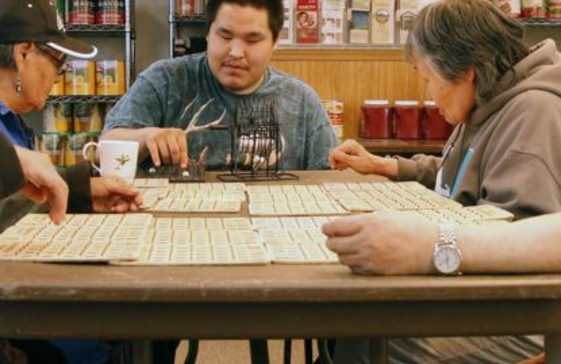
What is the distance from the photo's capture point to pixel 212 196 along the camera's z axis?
7.15ft

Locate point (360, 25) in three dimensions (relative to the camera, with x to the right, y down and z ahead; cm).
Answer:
(45, -89, 592)

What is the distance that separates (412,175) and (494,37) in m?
0.67

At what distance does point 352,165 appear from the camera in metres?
2.86

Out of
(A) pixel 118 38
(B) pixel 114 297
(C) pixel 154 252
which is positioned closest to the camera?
(B) pixel 114 297

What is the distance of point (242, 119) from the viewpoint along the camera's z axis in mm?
3208

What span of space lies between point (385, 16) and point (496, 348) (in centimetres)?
410

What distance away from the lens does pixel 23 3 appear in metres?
2.43

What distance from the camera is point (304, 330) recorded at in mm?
1163

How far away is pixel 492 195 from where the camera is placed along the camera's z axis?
6.71 ft

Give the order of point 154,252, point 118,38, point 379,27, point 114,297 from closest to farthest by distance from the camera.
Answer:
point 114,297 → point 154,252 → point 379,27 → point 118,38

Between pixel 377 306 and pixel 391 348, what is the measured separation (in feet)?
2.75

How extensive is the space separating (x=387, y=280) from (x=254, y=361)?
100 cm

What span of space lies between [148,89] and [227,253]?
2.06 meters

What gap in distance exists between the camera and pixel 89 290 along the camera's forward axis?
1124 millimetres

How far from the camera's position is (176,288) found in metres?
1.13

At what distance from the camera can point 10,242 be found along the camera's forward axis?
1405mm

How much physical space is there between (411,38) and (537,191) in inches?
21.7

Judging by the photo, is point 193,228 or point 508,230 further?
point 193,228

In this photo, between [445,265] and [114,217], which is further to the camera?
[114,217]

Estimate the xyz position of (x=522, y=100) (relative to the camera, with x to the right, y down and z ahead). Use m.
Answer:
(0.51, -0.17, 2.18)

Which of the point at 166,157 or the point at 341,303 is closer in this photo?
the point at 341,303

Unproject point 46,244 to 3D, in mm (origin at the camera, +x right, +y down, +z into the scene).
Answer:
(-314, 84, 1408)
